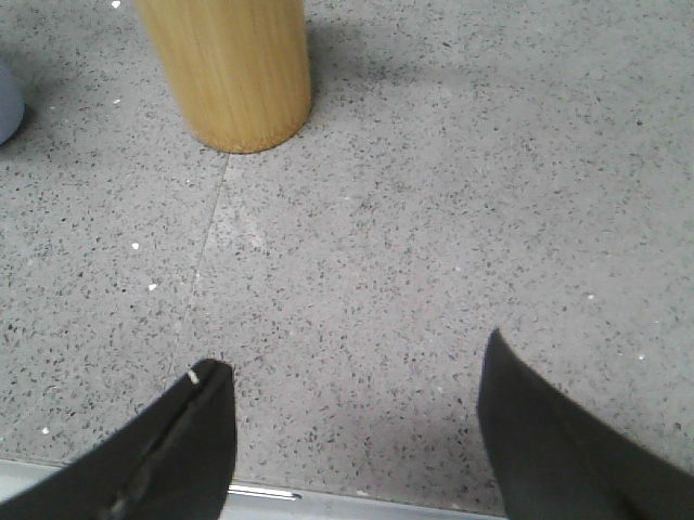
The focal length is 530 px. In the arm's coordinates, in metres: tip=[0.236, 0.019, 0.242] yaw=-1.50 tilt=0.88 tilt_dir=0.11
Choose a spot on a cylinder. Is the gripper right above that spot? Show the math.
Cylinder: at (222, 65)
Spot straight below the gripper: (372, 473)
Offset right in the image ≈ -0.064 m
Offset up in the image ≈ 0.176 m
Image right, in the arm's axes = (cos(yaw), sin(yaw)) = (cos(-1.50), sin(-1.50)) = (0.071, -0.997)
Image up, in the arm's axes = (-sin(yaw), cos(yaw)) = (0.997, 0.071)
Move = offset right × image right + offset up × image up = -0.064 × (0.071, -0.997) + 0.176 × (0.997, 0.071) = (0.171, 0.076) m
Goal = tip + move = (0.236, 0.019) + (0.171, 0.076) = (0.407, 0.095) m
Distance to move = √(0.171² + 0.076²) = 0.187 m
Lined up (within 0.02 m)? 0.187 ≥ 0.02, so no
